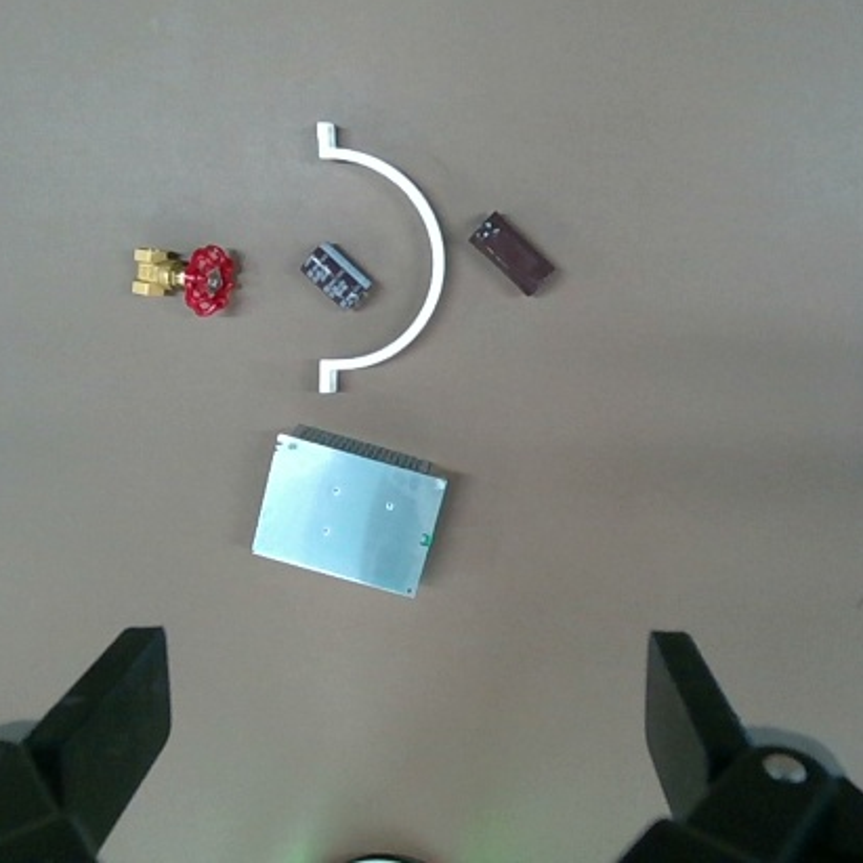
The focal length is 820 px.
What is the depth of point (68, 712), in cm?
11.8
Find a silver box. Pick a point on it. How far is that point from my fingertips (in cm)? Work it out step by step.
Where the fingertips would meet: pixel (407, 675), depth ≈ 16.4 cm
Silver box: pixel (351, 507), depth ≈ 61.3 cm
Ahead = object depth - fingertip depth = 61.3 - 16.4 = 44.9 cm
Right of the fingertips ≈ -7.0 cm
Down from the fingertips ≈ 4.2 cm
Distance = sqrt(ahead^2 + right^2 + down^2) = sqrt(44.9^2 + (-7.0)^2 + 4.2^2) = 45.6 cm
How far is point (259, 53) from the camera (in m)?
0.60
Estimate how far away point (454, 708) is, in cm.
67.7
